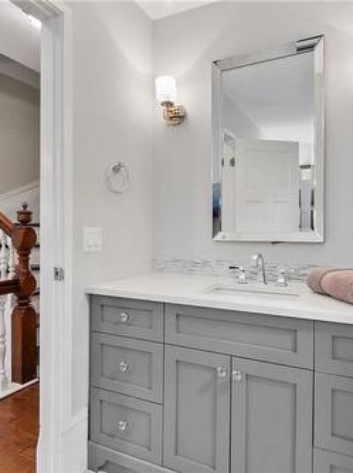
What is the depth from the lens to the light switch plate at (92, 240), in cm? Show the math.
Edge pixels: (92, 226), (92, 251)
Actual size across the line of sight: about 12.3 cm
Size in the image = 251 - 226 = 25 px
Focal length: about 340 px
Depth = focal length * actual size / size in the image = 340 * 12.3 / 25 = 167.3 cm
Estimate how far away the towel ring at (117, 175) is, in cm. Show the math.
Edge pixels: (117, 161), (117, 193)
Actual size across the line of sight: about 17.8 cm
Size in the image = 193 - 161 = 32 px
Depth = focal length * actual size / size in the image = 340 * 17.8 / 32 = 189.1 cm
